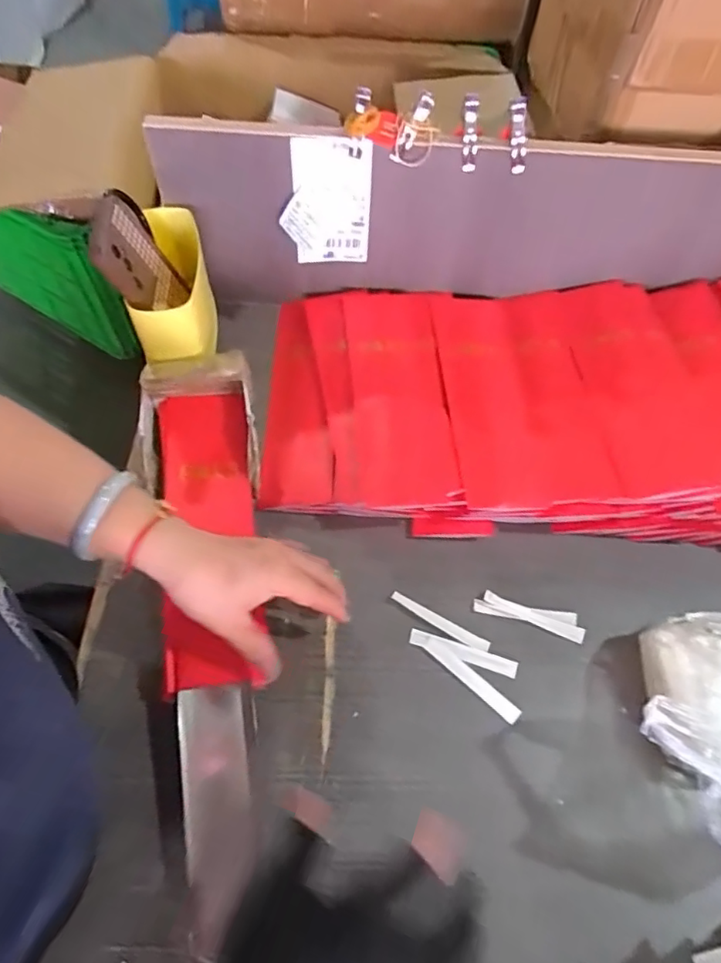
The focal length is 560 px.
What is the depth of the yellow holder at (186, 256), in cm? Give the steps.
Endpoints: (151, 208), (181, 360)
Real size ≈ 15.5 cm
Size in the image = √((181 − 151)² + (360 − 208)²) = 155 px
Depth = focal length × real size ÷ size in the image = 560 × 15.5 ÷ 155 = 56.0 cm
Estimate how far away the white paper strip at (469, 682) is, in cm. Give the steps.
Endpoints: (427, 640), (517, 720)
Real size ≈ 10.1 cm
Size in the image = √((517 − 427)² + (720 − 640)²) = 120 px
Depth = focal length × real size ÷ size in the image = 560 × 10.1 ÷ 120 = 47.1 cm
